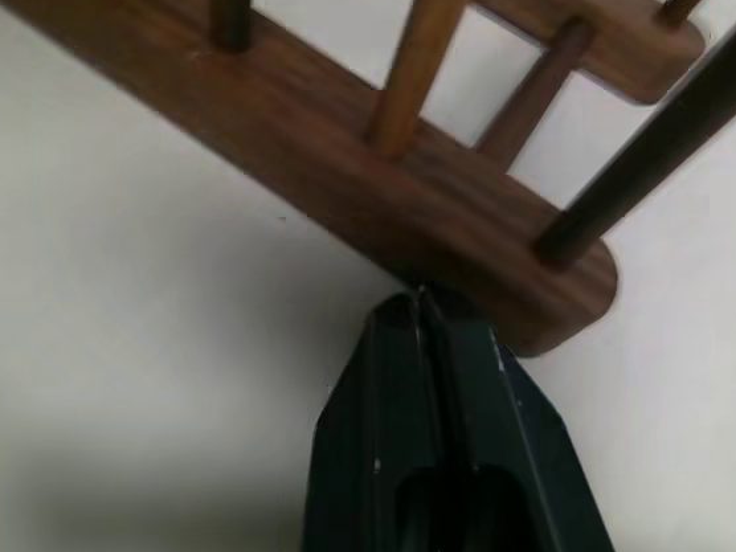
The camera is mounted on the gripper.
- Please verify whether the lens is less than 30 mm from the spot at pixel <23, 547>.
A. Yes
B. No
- B
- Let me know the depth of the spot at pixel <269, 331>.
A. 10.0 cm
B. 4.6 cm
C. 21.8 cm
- A
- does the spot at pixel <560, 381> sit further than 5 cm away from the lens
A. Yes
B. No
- A
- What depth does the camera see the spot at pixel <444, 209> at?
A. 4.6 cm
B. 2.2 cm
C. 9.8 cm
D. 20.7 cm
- C
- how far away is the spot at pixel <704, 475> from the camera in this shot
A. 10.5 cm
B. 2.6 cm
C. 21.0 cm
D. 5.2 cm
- A
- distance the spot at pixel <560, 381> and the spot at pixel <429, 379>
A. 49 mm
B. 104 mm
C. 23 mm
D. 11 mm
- A
